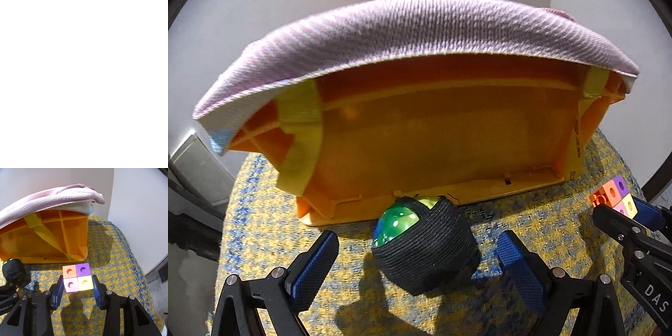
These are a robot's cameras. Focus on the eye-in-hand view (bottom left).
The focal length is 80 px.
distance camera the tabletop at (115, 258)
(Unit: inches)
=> About 7.4 inches
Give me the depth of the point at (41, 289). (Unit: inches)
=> About 5.4 inches
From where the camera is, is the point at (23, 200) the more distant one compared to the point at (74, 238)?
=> Yes
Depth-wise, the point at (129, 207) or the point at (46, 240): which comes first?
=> The point at (46, 240)
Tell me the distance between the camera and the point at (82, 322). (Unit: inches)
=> About 4.0 inches
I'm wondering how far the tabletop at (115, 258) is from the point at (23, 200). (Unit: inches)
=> About 13.4 inches
